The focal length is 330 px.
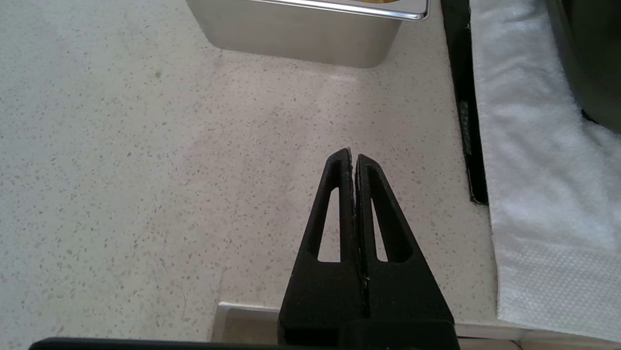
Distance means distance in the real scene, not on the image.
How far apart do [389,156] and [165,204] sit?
0.222m

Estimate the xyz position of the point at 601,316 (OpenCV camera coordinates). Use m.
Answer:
(0.232, 0.113, 0.258)

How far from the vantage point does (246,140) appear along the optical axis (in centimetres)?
34.6

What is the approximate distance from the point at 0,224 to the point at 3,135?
10.6cm

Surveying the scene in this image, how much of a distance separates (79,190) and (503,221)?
0.400m

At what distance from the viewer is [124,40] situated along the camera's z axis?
41.9 cm

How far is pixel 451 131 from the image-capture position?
1.131ft

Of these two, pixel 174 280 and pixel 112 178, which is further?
pixel 112 178

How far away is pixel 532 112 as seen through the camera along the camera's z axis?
33.9 cm

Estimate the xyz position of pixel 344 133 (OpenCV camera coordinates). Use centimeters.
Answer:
(3.5, -4.3, 34.6)

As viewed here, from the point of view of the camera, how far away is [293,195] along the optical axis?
31.6 centimetres

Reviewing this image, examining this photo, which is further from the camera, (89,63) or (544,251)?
(89,63)

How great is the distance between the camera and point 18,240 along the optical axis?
0.306m

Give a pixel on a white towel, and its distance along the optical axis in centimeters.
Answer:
(531, 167), 31.1 centimeters

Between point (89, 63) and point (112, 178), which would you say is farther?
point (89, 63)

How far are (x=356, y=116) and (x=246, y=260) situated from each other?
18.5cm

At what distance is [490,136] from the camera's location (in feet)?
1.082

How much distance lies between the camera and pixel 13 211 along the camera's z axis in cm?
32.0
